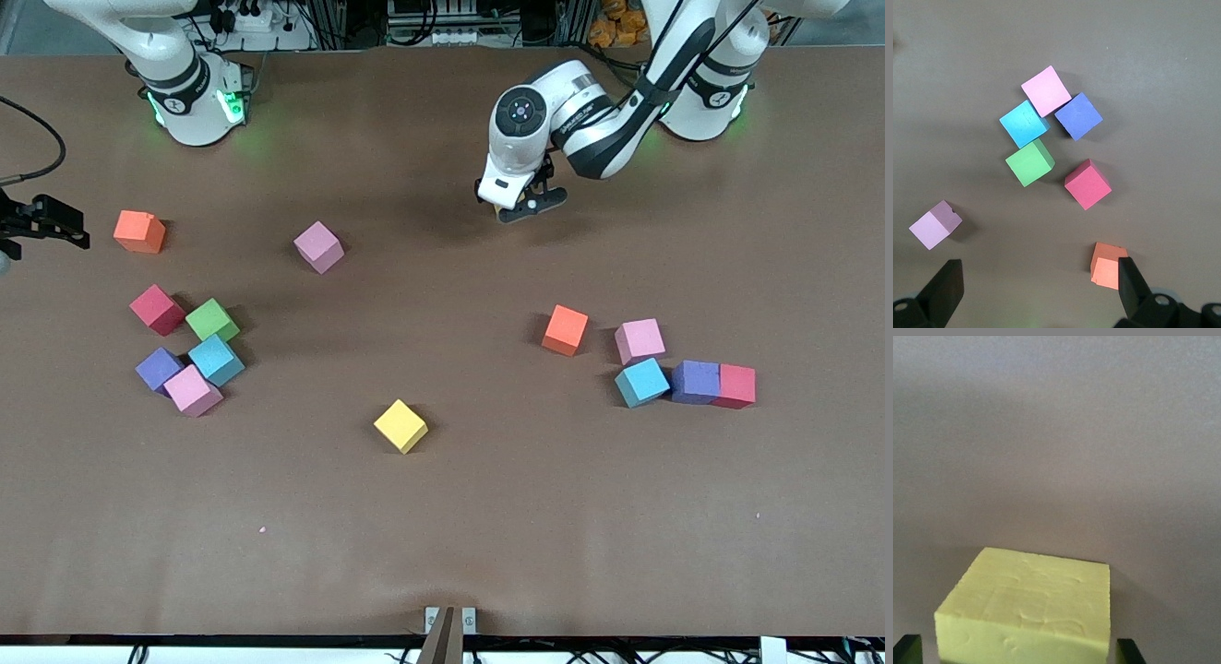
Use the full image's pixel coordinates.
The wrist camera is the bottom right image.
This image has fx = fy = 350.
distance from camera to the pale yellow block seen at (1024, 643) in cm?
=> 12.3 centimeters
How far to the left or right of where the gripper is pointing is the pale yellow block seen at (1024, 643) in cm?
=> 0.4 centimeters to the right
